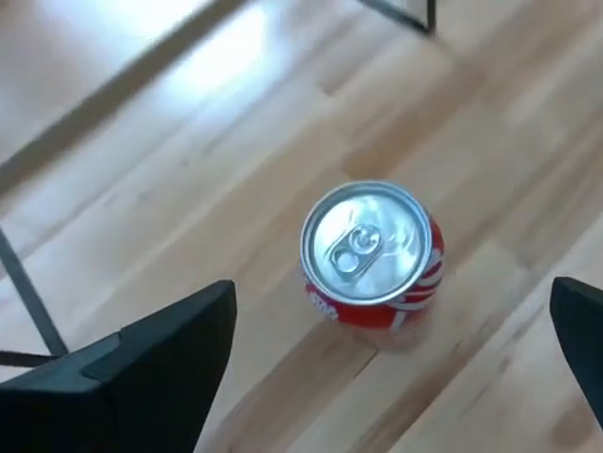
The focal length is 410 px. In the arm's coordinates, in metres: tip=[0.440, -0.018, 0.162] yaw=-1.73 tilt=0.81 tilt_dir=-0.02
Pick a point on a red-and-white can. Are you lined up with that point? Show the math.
Red-and-white can: pixel (368, 267)
Where the gripper would land, going straight down: (411, 375)
Offset right in the picture ≈ -0.012 m
Offset up in the picture ≈ 0.028 m
Picture right, in the arm's axes = (cos(yaw), sin(yaw)) = (cos(-1.73), sin(-1.73)) = (-0.159, -0.987)
Picture up, in the arm's axes = (-sin(yaw), cos(yaw)) = (0.987, -0.159)
Move = offset right × picture right + offset up × picture up = -0.012 × (-0.159, -0.987) + 0.028 × (0.987, -0.159) = (0.030, 0.007) m
Target = tip + move = (0.440, -0.018) + (0.030, 0.007) = (0.470, -0.011) m
Length of the move = √(0.030² + 0.007²) = 0.031 m
Lined up (within 0.02 m)? 0.031 ≥ 0.02, so no
